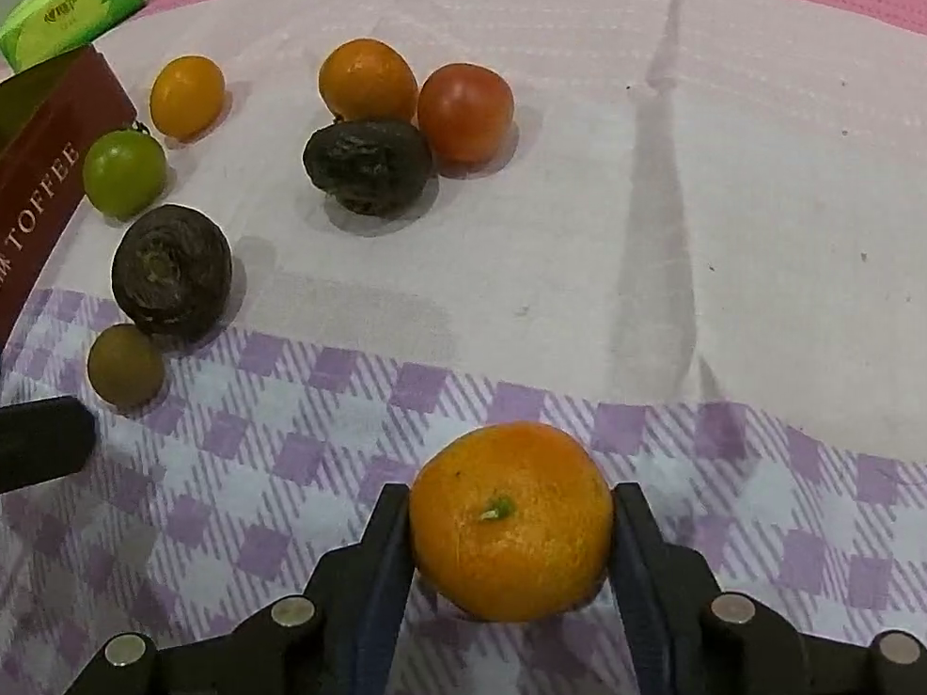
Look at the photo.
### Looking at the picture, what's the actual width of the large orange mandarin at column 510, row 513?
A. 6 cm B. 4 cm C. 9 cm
B

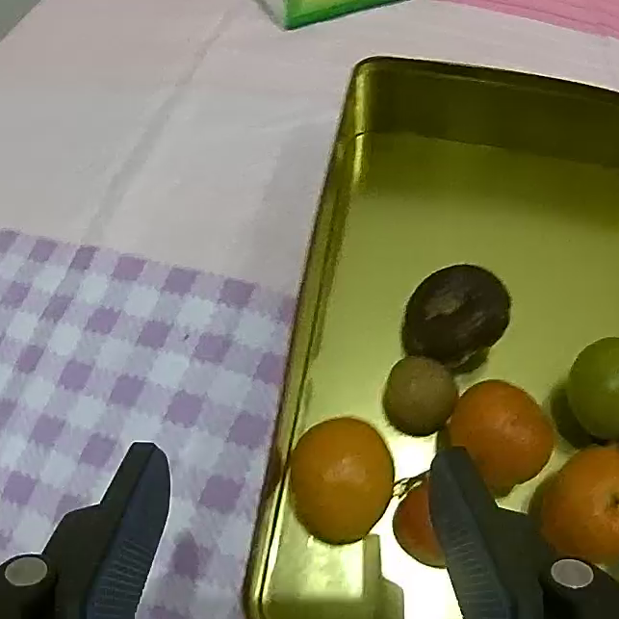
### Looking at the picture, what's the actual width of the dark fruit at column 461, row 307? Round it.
4 cm

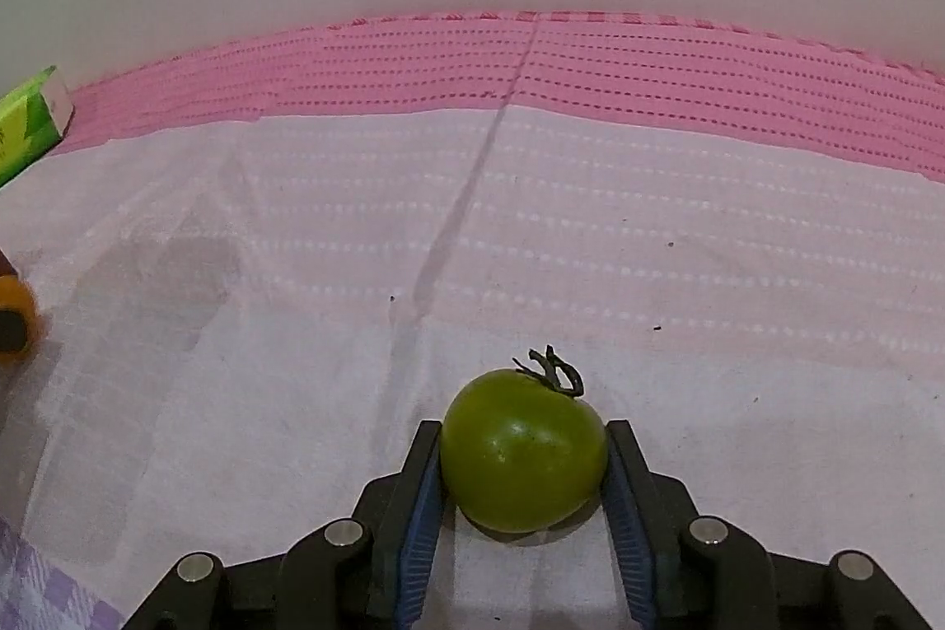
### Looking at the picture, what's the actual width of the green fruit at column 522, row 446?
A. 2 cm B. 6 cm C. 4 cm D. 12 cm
C

